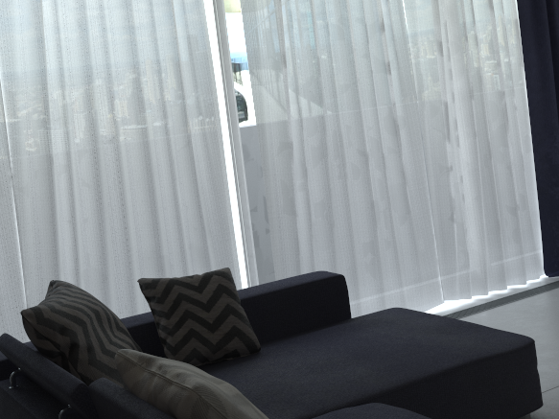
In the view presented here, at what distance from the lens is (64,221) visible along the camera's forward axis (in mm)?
3914

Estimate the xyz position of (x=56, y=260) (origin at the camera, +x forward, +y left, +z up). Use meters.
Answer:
(3.84, 1.01, -0.23)

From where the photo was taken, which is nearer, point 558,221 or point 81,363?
point 81,363

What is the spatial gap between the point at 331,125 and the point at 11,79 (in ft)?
5.84

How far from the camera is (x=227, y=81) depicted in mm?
4422

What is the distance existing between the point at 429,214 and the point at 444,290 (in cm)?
46

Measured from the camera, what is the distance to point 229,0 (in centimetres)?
452

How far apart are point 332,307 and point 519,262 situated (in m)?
1.95

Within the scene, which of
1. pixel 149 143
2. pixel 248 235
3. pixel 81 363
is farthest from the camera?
pixel 248 235

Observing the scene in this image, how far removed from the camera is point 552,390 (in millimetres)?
3720

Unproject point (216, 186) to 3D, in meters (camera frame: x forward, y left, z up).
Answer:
(4.32, 0.32, 0.12)

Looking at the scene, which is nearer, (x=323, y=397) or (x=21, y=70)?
(x=323, y=397)

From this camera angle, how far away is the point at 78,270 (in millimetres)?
3928

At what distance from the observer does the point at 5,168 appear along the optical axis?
147 inches

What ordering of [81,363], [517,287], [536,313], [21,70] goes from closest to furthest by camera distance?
1. [81,363]
2. [21,70]
3. [536,313]
4. [517,287]

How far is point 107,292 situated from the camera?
13.1ft

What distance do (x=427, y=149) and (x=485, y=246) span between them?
2.35ft

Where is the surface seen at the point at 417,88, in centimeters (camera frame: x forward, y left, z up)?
(497, -80, 70)

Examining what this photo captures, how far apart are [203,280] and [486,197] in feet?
7.93

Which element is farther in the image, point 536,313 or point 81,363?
point 536,313

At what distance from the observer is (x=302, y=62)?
4567 mm

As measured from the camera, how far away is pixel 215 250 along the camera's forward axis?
4362 millimetres

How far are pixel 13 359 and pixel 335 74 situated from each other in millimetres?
2521
